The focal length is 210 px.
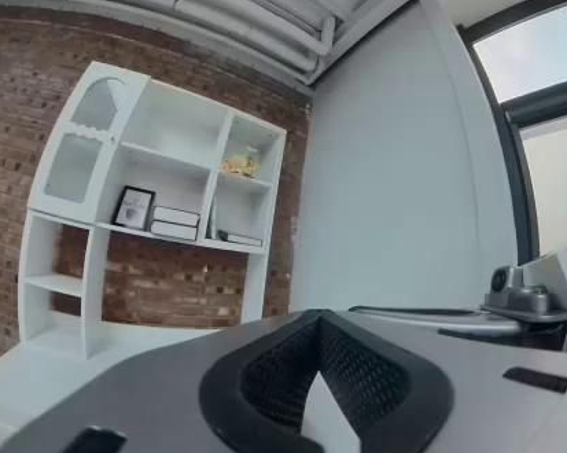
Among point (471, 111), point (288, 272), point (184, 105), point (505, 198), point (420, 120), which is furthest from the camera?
point (288, 272)

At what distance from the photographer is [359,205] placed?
2.989ft

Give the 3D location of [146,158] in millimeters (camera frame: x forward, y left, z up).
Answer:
(800, 597, 277)

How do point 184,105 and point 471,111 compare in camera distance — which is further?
point 184,105

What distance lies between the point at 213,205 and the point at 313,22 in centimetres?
148.7

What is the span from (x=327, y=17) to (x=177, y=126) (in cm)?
129.5

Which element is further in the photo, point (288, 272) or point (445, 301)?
point (288, 272)

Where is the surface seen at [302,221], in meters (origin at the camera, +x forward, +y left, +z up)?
(1.306, -0.120, 0.029)

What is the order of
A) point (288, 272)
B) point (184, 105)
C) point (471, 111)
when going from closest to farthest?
1. point (471, 111)
2. point (184, 105)
3. point (288, 272)

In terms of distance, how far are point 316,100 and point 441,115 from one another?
1099mm

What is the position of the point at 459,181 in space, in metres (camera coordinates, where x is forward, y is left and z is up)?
(0.520, -0.569, 0.138)

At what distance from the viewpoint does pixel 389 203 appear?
0.765 metres

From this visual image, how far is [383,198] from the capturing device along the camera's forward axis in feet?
2.597

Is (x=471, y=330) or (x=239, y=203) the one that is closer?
(x=471, y=330)

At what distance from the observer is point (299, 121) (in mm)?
1439

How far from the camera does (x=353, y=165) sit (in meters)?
0.982

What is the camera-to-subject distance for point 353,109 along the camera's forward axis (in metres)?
1.046

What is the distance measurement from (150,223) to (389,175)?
108.6 cm

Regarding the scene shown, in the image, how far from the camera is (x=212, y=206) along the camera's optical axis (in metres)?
0.869

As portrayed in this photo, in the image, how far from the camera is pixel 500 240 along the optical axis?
1.252 feet

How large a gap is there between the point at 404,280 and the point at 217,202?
939 mm

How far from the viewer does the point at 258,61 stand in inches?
49.04

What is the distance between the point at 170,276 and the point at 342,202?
94.7cm
